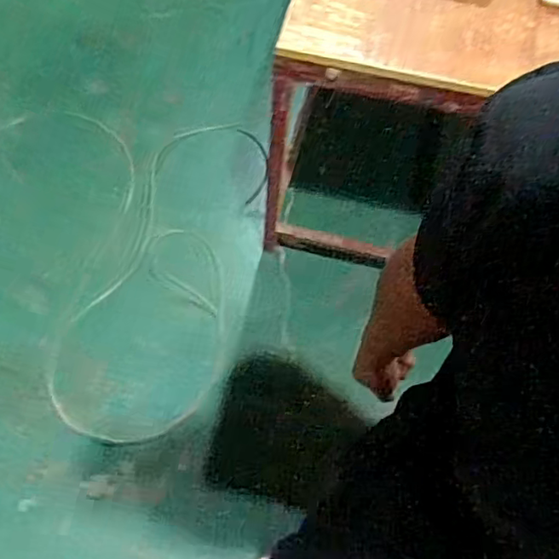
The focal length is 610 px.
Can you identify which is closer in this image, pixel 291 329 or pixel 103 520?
pixel 103 520

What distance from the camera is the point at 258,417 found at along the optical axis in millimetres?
1700

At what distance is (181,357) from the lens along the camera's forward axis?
1732 millimetres

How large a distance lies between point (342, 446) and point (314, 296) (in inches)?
18.11

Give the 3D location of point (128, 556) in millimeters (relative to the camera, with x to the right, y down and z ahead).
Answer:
(-370, 676, 1473)

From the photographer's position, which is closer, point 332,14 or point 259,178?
point 332,14

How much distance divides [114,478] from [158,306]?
496mm

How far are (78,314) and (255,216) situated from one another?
61.7 centimetres

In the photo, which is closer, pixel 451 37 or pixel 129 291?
pixel 451 37

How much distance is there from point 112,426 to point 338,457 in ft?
2.015

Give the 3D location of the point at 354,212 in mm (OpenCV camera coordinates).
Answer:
(219, -197, 1787)

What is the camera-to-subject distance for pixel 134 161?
195.5cm

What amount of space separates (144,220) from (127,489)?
31.78 inches

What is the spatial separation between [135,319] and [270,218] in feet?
1.714

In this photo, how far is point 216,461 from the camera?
5.373ft

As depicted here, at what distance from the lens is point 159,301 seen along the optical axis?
1.799m

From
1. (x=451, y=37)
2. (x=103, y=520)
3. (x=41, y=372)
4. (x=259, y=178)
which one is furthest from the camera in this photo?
(x=259, y=178)

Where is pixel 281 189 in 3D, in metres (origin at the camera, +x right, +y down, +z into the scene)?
(0.006, -0.277, 1.867)

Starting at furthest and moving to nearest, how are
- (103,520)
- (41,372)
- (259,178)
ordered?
(259,178)
(41,372)
(103,520)

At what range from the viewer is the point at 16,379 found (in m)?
1.728

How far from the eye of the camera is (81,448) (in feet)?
5.284

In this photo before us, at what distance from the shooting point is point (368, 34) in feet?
3.814

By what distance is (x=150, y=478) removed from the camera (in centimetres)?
160.0
